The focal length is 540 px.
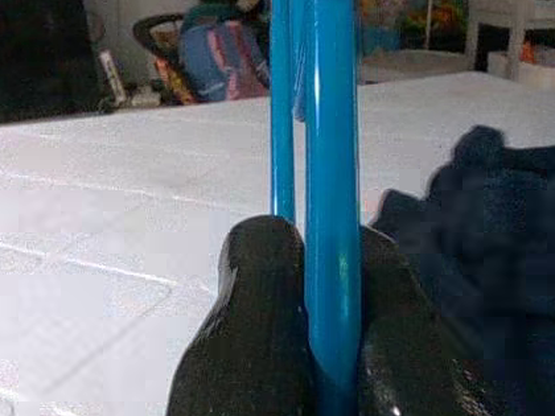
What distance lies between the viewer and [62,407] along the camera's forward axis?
0.264 meters

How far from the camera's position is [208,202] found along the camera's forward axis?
0.469 metres

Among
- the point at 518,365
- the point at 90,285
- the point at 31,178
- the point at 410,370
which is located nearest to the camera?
the point at 410,370

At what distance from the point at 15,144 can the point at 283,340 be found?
67.2cm

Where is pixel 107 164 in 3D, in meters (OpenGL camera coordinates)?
(-0.180, 0.046, -0.568)

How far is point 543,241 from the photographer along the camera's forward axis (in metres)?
0.205

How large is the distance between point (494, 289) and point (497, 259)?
0.013 metres

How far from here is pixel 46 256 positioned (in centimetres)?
40.0

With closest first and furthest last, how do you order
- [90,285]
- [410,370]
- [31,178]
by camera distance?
[410,370]
[90,285]
[31,178]

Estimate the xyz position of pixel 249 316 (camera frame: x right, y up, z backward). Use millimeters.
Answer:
(-4, -13, -66)

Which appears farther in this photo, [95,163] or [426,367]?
[95,163]

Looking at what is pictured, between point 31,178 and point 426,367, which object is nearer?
point 426,367

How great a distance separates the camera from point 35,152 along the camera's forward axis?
0.615m

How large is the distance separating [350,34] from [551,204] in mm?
177

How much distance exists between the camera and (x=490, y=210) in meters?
0.230

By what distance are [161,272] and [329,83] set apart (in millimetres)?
319

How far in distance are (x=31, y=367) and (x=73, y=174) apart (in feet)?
0.970

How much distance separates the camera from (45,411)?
10.30 inches

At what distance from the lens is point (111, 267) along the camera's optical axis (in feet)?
1.250

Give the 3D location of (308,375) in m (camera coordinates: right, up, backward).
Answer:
(0.004, -0.019, -0.062)

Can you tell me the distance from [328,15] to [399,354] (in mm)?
45

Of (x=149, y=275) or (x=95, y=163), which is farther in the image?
(x=95, y=163)

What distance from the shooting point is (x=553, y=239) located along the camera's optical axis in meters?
0.203
